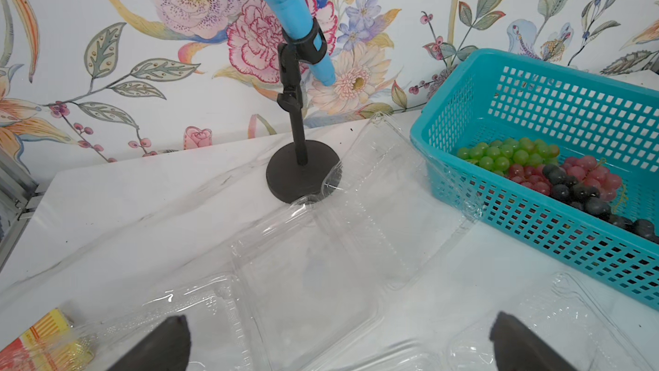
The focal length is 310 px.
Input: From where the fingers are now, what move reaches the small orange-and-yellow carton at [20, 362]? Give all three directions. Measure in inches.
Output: Left: 11.8 in, down: 8.0 in and forward: 4.6 in.
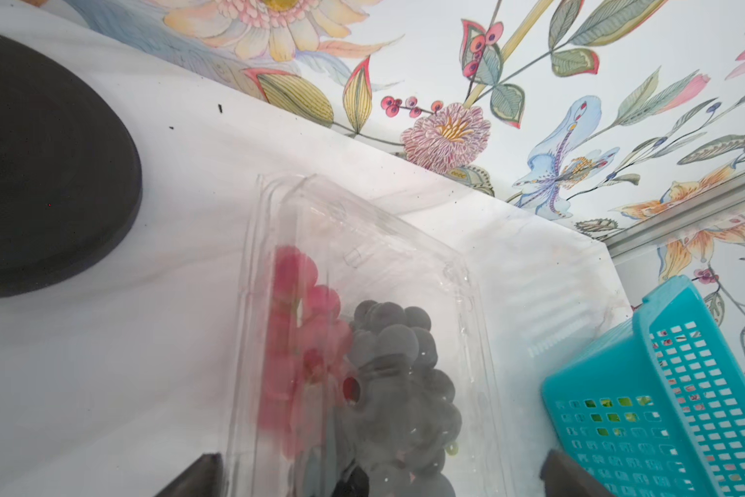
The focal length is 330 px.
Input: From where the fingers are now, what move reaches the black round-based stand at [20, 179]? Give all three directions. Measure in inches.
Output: Left: 5.5 in, up: 2.6 in and forward: 2.7 in.
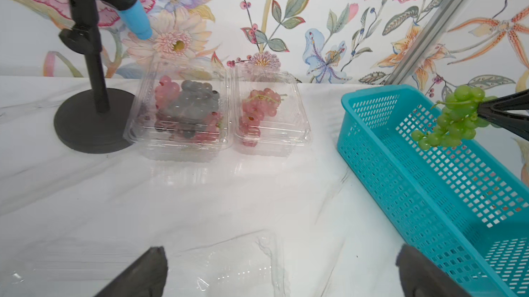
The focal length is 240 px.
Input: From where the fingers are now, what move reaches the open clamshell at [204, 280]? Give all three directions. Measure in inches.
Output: Left: 3.5 in, down: 7.0 in and forward: 4.1 in.
